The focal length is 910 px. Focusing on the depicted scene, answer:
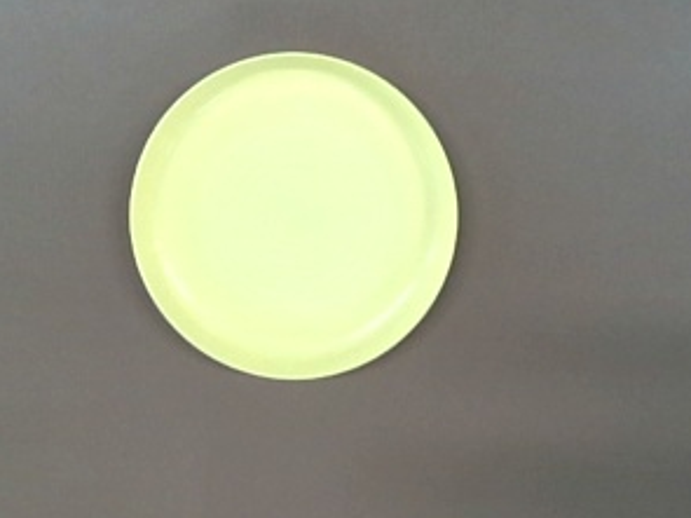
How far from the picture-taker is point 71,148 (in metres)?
0.523

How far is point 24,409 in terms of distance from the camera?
545 mm

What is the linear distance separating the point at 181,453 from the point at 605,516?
26.5 centimetres

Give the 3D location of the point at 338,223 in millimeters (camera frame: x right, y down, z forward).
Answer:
(-5, -20, 530)

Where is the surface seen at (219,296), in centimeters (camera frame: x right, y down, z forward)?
(-7.6, 2.3, 53.6)

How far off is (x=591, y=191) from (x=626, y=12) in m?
0.099

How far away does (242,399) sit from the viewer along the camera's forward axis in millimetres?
547

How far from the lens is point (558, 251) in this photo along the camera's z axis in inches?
21.16

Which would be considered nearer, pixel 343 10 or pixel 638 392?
pixel 343 10

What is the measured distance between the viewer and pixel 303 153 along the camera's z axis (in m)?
0.523

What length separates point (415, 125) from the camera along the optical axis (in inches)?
20.20

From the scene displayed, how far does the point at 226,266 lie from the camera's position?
53.3cm

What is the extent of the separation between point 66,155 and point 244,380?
0.170 metres

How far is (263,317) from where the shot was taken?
1.764ft

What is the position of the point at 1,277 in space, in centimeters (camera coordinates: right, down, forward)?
(-20.8, 1.1, 53.3)

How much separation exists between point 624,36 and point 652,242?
0.384ft

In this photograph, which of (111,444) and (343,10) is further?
(111,444)

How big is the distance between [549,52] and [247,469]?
0.302 meters

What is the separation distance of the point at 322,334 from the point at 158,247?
109mm

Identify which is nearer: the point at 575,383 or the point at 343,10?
the point at 343,10

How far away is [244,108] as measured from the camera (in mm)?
518
